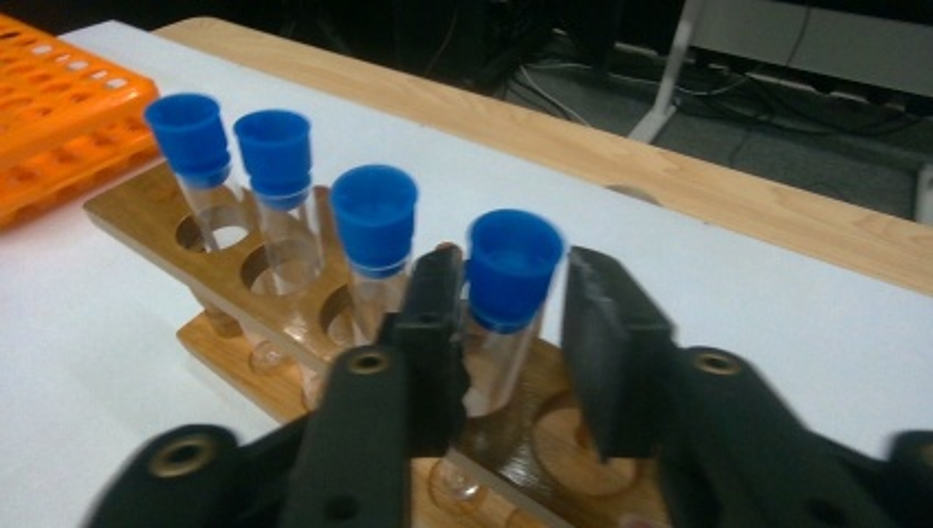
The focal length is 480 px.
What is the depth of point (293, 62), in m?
0.473
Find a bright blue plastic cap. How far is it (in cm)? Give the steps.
Location: (516, 243)
Opposite edges: (484, 324), (528, 214)
Size in the image = sqrt((528 - 484)**2 + (324 - 214)**2) = 118 px
Real size ~ 1.8 cm
Distance = focal length * real size / size in the image = 480 * 1.8 / 118 = 7.3 cm
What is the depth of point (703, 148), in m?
1.461
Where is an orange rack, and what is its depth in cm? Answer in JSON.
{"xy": [75, 137], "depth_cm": 26.9}
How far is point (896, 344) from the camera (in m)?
0.216
